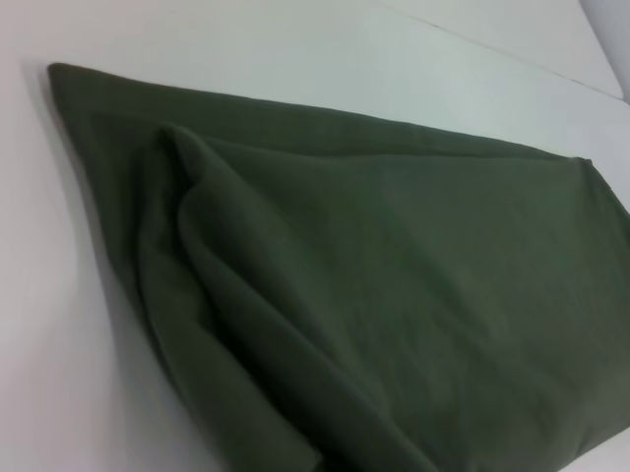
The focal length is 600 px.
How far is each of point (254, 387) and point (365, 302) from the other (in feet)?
0.29

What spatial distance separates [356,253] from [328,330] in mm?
61

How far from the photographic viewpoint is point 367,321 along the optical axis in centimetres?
29.2

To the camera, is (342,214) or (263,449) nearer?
(263,449)

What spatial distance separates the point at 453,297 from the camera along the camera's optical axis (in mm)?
344

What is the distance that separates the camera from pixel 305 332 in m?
0.25

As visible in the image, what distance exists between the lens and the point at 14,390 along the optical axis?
0.19m

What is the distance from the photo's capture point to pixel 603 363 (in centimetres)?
42.3

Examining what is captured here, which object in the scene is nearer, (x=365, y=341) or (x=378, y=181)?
(x=365, y=341)

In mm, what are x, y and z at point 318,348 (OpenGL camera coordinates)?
(4, -45, -247)

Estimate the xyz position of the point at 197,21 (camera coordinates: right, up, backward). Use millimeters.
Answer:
(-59, 116, -320)

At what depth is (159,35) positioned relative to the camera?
298 mm

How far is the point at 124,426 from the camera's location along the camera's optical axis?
0.691 feet

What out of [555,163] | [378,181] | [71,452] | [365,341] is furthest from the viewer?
[555,163]

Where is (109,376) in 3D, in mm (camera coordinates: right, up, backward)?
(-70, -49, -214)

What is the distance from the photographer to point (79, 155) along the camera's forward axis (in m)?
0.24

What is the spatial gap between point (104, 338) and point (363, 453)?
108 mm

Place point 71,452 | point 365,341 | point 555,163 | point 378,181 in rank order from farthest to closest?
point 555,163 > point 378,181 > point 365,341 > point 71,452

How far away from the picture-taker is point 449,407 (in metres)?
0.30

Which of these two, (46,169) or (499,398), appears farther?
(499,398)

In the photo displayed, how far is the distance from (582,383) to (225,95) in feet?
0.94

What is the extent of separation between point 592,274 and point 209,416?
374 millimetres

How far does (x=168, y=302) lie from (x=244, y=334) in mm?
32
